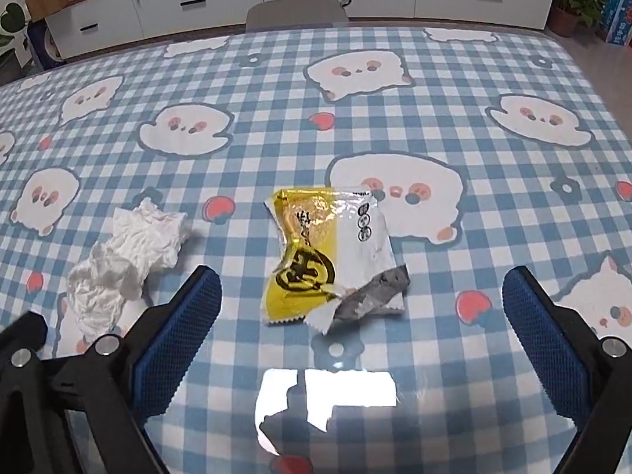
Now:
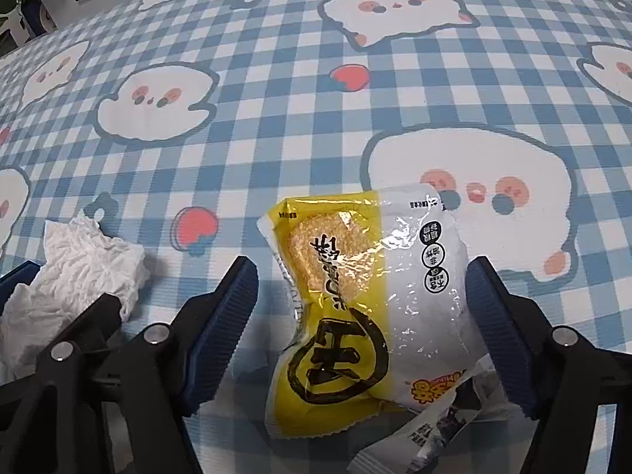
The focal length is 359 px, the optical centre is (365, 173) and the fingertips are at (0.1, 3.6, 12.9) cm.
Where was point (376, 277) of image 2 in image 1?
[330, 232]
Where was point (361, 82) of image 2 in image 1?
[329, 124]
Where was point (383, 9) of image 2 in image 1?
[349, 73]
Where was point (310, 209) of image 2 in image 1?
[295, 195]
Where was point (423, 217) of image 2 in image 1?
[359, 201]
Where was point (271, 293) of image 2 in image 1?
[266, 244]
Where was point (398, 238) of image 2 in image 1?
[344, 212]
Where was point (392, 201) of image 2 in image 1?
[343, 192]
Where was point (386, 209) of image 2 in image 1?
[339, 196]
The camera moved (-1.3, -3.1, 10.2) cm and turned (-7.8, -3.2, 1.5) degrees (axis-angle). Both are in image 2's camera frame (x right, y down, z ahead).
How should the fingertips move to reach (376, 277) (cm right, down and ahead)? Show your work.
Same point in image 1: (330, 232)
Lens distortion: small
Corrected for the turn = (330, 232) rotated by (7.8, 3.2, -1.5) degrees = (351, 183)
Shift in y = 183 − 277 = -94 px
Pixels from centre = 183 − 173 = 10 px
Depth = (focal length × move down − pixels from centre × move ahead) / shift = (359 × (-3.1) − 10 × 10.2) / (-94) = (-1112.9 − 102) / (-94) = -1214.9 / (-94) = 12.9 cm
Right of the camera ≈ 0.4 cm
Down from the camera ≈ 3.9 cm
From the fingertips = (right, down, depth) − fingertips = (0.4, 3.9, 12.9) − (0.1, 3.6, 12.9) = (0.3, 0.3, 0.0) cm
Would closing now pinch that exact spot? yes
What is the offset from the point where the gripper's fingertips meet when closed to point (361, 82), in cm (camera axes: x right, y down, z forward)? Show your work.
Same point in image 1: (329, 124)
Lens distortion: small
Corrected for the turn = (329, 124) rotated by (7.8, 3.2, -1.5) degrees = (347, 74)
Shift in x = 347 − 361 = -14 px
Pixels from centre = 347 − 365 = -18 px
Depth = (focal length × move right − pixels from centre × move ahead) / shift = (359 × (-1.3) − (-18) × 10.2) / (-14) = (-466.7 − (-183.6)) / (-14) = -283.1 / (-14) = 20.2 cm
Right of the camera = (x − centre x) × depth / focal length = (361 − 365) × 20.2 / 359 = -0.2 cm
Down from the camera = (y − centre y) × depth / focal length = (82 − 173) × 20.2 / 359 = -5.1 cm
From the fingertips = (right, down, depth) − fingertips = (-0.2, -5.1, 20.2) − (0.1, 3.6, 12.9) = (-0.3, -8.7, 7.3) cm
Would closing now pinch that exact spot? no
